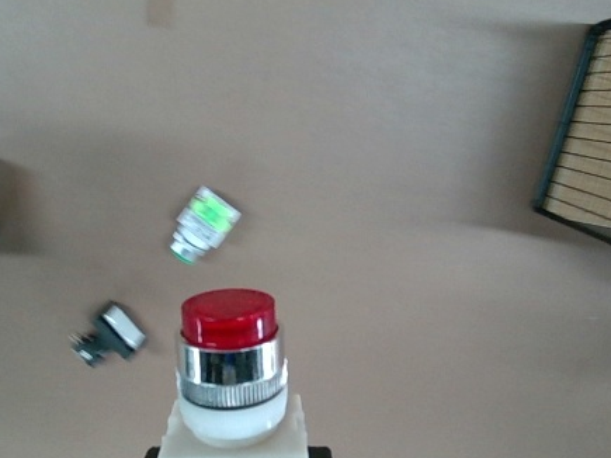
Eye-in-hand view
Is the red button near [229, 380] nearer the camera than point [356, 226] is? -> yes
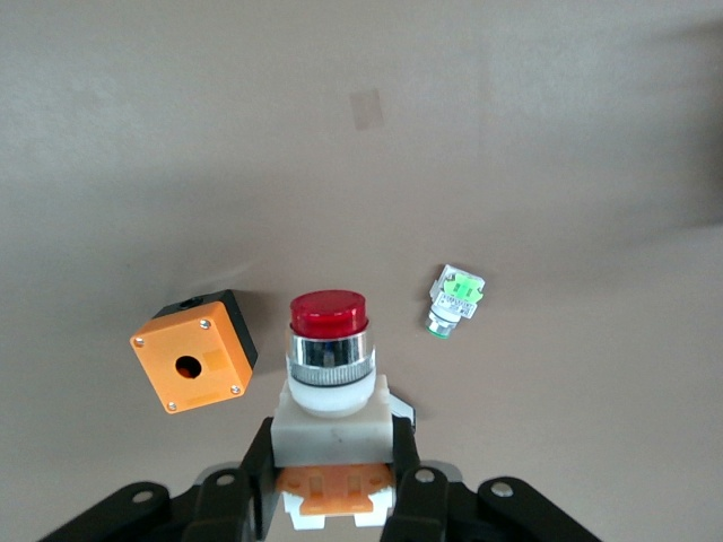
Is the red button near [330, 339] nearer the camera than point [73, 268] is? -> yes
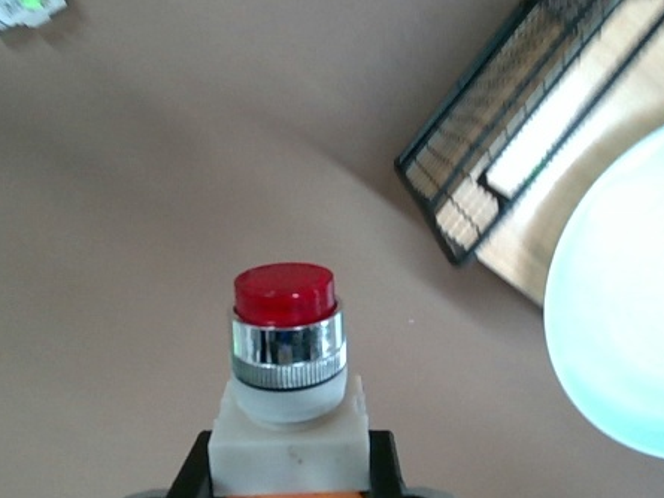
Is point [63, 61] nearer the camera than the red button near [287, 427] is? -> no
